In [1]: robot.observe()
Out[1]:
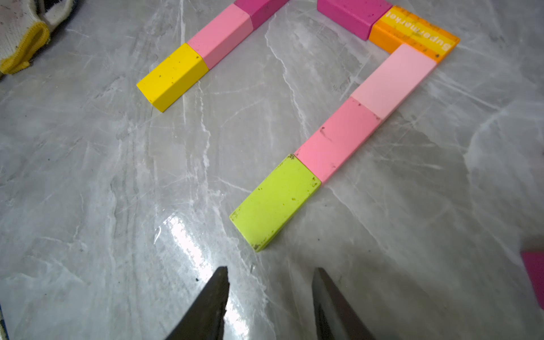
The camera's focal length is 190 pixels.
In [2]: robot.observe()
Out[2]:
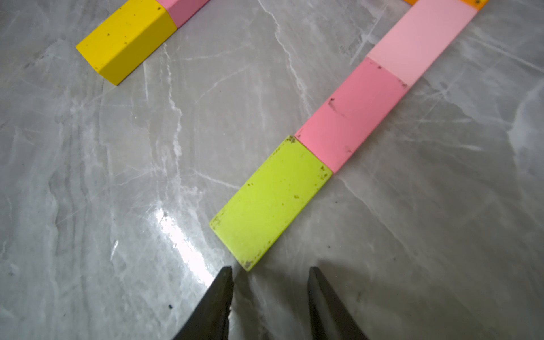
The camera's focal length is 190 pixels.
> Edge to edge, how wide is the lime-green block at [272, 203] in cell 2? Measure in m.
Close to 0.03 metres.
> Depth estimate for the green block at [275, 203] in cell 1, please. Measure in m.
Maybe 0.13 metres.
